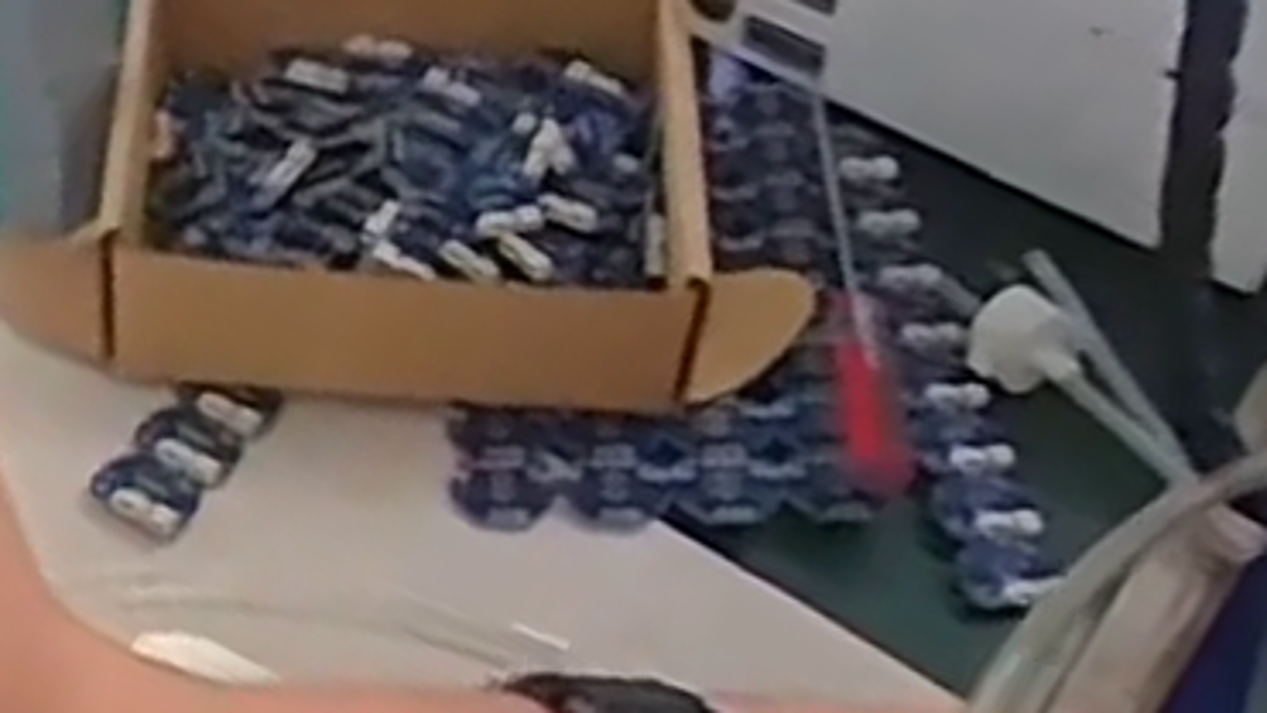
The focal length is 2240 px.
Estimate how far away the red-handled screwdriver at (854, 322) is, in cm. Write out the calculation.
Edges: (816, 116), (899, 496)
True size across the view: about 11.4 cm
Size in the image = sqrt((899 - 816)^2 + (496 - 116)^2) = 389 px
Distance from the camera = focal length * true size / size in the image = 2240 * 11.4 / 389 = 65.6 cm
